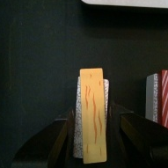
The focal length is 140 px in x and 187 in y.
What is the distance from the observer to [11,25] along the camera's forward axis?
17.6 centimetres

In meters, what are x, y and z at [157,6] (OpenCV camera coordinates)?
(0.082, -0.065, 0.152)

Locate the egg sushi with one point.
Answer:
(94,115)

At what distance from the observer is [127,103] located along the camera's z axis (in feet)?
0.558

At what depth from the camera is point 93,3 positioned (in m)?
0.152

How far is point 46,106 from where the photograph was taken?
17.1 centimetres

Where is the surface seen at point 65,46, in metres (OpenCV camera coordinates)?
(-0.023, -0.035, 0.175)

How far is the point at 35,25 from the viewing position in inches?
6.96

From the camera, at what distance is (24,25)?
6.95 inches

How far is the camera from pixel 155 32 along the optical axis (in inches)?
6.91

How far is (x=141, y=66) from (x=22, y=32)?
0.152 meters

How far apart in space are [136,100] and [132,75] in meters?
0.025

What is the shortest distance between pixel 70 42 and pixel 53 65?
1.21 inches

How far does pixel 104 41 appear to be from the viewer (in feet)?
0.576
